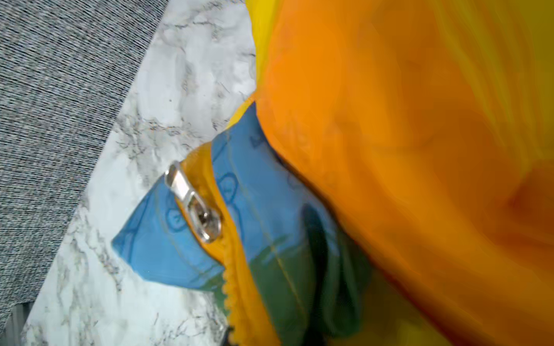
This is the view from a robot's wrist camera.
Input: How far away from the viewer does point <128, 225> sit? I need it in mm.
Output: approx. 97 mm
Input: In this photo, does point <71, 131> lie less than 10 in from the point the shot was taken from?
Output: no
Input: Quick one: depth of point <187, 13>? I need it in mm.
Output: approx. 312 mm
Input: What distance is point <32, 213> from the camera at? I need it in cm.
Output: approx. 42 cm
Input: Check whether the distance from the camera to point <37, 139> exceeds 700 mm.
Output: no
